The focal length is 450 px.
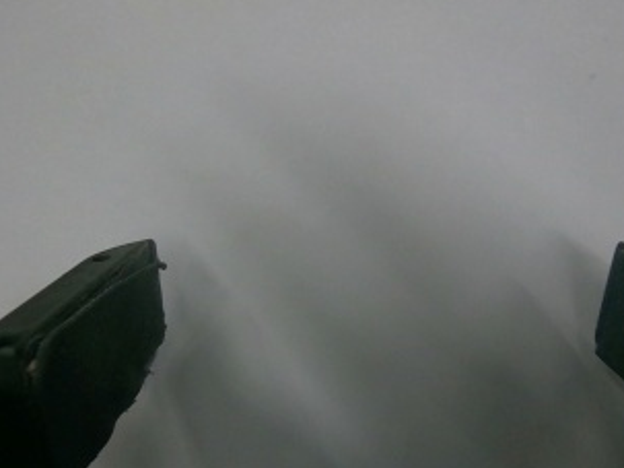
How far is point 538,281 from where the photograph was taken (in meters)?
0.112

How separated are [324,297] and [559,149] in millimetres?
82

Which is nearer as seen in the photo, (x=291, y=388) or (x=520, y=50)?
(x=291, y=388)

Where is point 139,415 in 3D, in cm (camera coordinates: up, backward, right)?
(-4.1, -10.3, -3.9)

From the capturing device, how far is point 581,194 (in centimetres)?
12.2

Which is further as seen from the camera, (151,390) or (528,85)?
(528,85)

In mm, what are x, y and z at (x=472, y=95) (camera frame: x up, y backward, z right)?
(43, -136, 50)

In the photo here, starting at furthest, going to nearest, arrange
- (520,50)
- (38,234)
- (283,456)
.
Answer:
1. (520,50)
2. (38,234)
3. (283,456)

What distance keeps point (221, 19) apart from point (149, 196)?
2.71 inches

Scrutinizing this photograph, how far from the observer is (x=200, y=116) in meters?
0.136

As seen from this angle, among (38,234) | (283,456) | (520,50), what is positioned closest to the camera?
(283,456)

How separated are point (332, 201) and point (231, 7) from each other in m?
0.082

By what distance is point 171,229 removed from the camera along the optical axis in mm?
121

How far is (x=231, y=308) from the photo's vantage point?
0.112 metres

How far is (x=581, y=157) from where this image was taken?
12.6 centimetres

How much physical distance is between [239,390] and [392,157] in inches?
2.93

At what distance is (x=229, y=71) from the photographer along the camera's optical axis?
14.3 cm

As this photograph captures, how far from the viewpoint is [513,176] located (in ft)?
0.408

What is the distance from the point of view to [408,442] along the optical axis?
0.324 feet

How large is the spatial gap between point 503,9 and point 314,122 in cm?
8.1

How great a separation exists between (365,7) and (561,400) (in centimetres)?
13.3

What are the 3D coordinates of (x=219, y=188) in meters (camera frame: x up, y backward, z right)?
(0.013, -0.126, -0.026)

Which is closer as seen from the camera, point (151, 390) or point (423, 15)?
point (151, 390)
